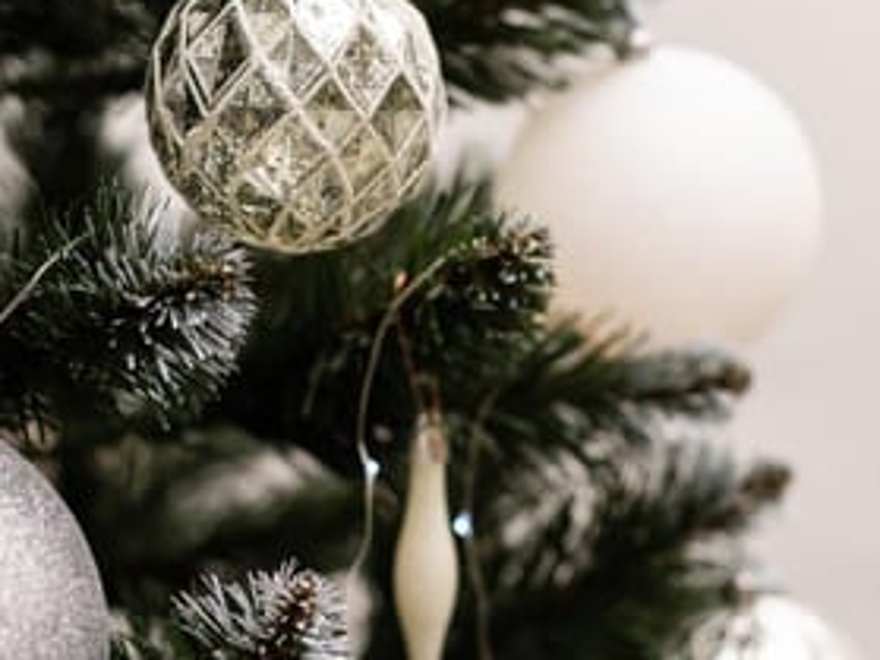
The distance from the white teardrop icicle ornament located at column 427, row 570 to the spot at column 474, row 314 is 8.4 cm.
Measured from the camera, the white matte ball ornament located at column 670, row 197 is 94.5 cm away.
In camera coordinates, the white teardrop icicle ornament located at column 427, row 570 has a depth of 88.5 cm.
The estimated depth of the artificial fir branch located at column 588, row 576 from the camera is 99.8 cm.
